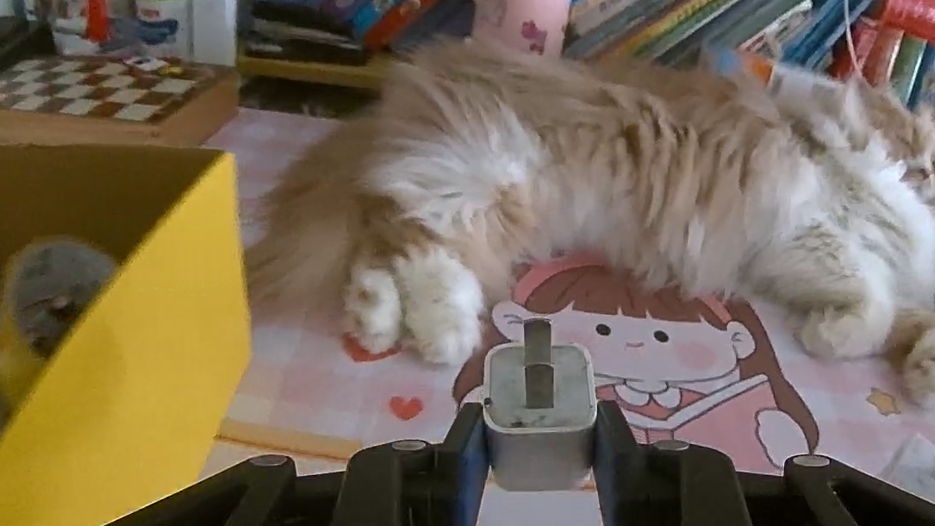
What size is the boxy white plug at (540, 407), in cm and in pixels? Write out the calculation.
Physical size ≈ 3.5 cm
Opposite edges: (540, 318), (540, 491)
Apparent size = 491 - 318 = 173 px
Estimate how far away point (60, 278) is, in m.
0.237
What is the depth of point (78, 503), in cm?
14.3
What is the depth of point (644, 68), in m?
0.484
